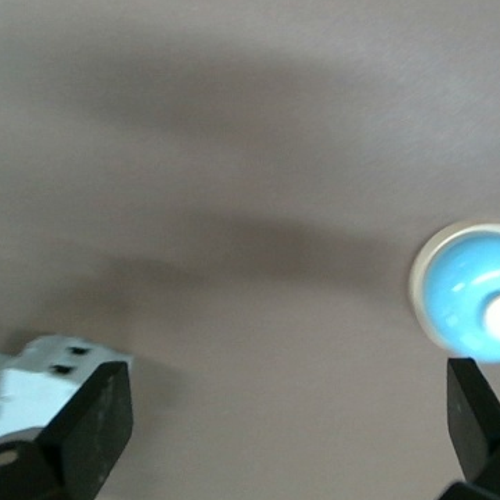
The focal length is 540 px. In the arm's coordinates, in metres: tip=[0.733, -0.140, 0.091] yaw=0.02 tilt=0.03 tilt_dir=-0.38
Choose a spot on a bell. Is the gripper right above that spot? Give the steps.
Bell: pixel (486, 290)
Going straight down, the gripper lands at: (294, 273)
Error right in the picture ≈ 0.081 m
Error up in the picture ≈ 0.002 m
Picture right, in the arm's axes = (cos(yaw), sin(yaw)) = (cos(0.02), sin(0.02)) = (1.000, 0.020)
Picture up, in the arm's axes = (-sin(yaw), cos(yaw)) = (-0.020, 1.000)
Move = error right × picture right + error up × picture up = 0.081 × (1.000, 0.020) + 0.002 × (-0.020, 1.000) = (0.081, 0.004) m
New position = tip + move = (0.733, -0.140) + (0.081, 0.004) = (0.814, -0.136) m
Length of the move = √(0.081² + 0.004²) = 0.081 m
Lined up (within 0.02 m)? 0.081 ≥ 0.02, so no
